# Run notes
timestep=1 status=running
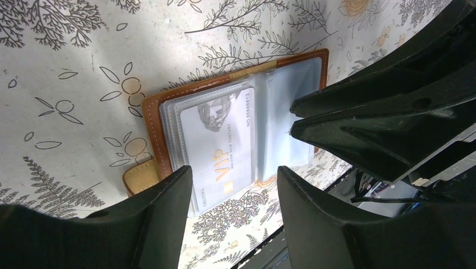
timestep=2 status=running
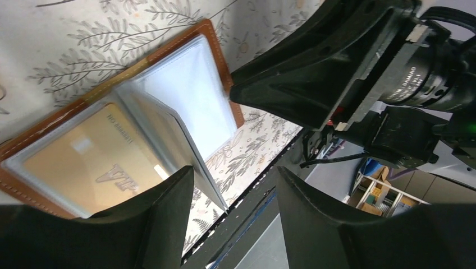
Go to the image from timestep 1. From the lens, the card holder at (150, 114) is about 13.1 cm away.
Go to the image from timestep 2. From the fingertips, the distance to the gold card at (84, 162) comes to 8.8 cm.
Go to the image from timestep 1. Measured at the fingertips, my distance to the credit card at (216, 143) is 2.2 cm.
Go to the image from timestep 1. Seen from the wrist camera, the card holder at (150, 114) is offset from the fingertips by 4.6 cm left.
